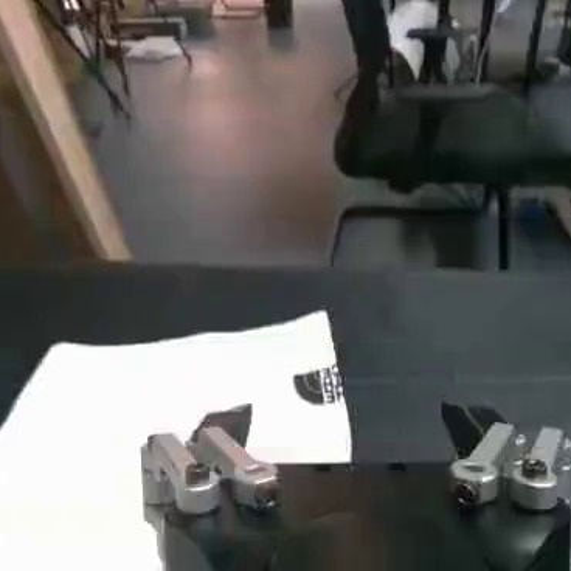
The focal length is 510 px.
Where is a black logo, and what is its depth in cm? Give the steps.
Pixel: (318, 384)
Edges: (298, 393), (340, 382)
Size in the image = √((340 − 298)² + (393 − 382)²) = 43 px
True size ≈ 2.5 cm
Depth = focal length × true size ÷ size in the image = 510 × 2.5 ÷ 43 = 29.7 cm
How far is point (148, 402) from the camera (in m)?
0.291
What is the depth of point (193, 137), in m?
2.798
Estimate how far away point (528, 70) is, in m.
2.852
